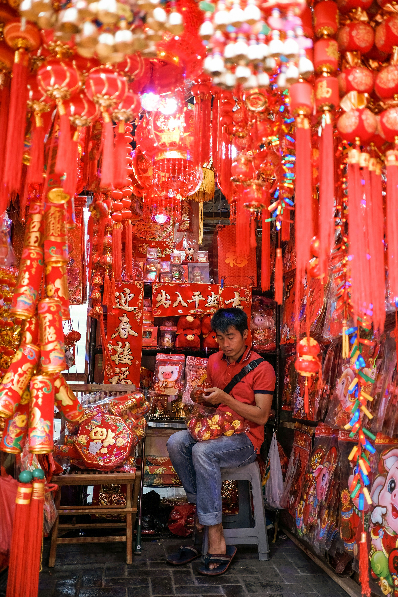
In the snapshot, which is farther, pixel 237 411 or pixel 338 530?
pixel 237 411

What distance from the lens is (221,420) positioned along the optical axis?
2.80 meters

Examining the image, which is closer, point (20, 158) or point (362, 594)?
point (20, 158)

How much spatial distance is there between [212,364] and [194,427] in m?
0.55

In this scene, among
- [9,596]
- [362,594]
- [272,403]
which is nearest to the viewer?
[9,596]

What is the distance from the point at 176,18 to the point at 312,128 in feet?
1.91

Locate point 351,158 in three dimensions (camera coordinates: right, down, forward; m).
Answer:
(0.41, -0.37, 1.29)

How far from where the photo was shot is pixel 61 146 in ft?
3.87

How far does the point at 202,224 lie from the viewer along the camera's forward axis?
357 cm

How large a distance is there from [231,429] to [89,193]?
261 centimetres

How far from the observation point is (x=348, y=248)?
139cm

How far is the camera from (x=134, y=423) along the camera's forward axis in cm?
288

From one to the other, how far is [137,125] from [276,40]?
43.5 inches

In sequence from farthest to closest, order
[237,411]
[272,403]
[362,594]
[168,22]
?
[272,403] > [237,411] > [362,594] > [168,22]

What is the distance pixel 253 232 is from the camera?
185 centimetres

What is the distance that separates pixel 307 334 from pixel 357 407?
0.91 feet

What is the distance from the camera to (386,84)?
1267 millimetres

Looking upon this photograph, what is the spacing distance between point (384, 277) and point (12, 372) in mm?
1083

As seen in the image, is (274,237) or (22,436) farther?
(274,237)

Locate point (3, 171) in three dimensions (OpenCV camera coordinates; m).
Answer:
(-0.52, -0.34, 1.28)

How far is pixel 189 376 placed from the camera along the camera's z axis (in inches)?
151

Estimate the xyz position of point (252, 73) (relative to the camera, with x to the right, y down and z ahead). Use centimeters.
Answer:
(13, -53, 114)

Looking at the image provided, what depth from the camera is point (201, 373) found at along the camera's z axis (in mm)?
3861
